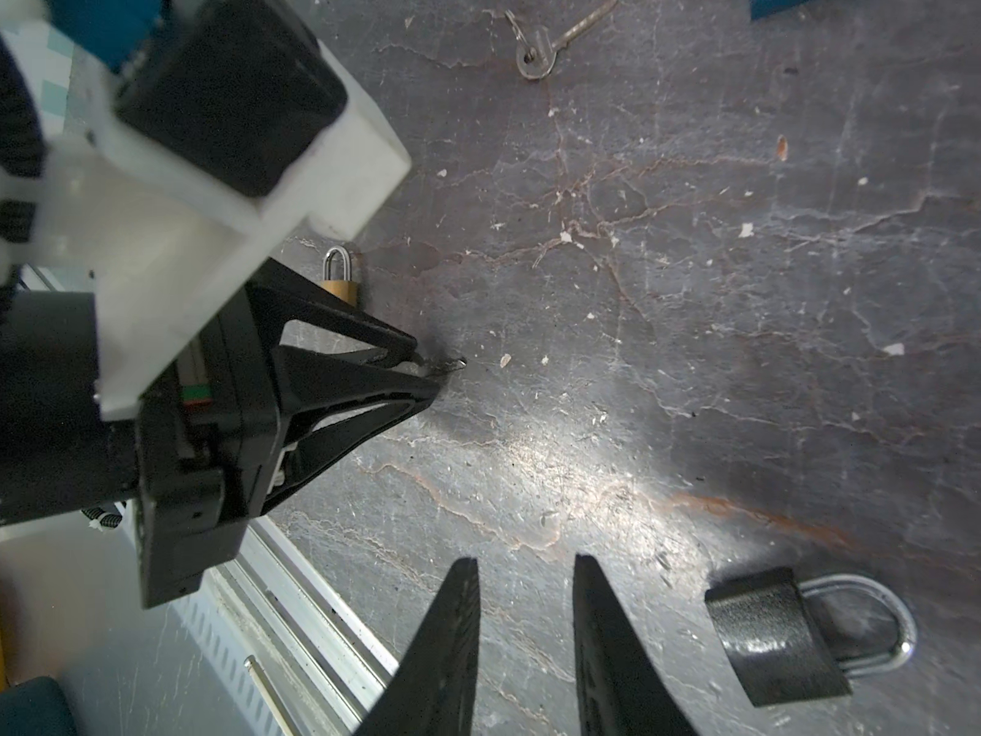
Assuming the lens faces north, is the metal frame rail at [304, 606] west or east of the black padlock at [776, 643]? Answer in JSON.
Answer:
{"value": "west"}
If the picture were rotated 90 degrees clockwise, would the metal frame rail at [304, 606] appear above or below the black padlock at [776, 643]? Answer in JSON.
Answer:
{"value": "above"}
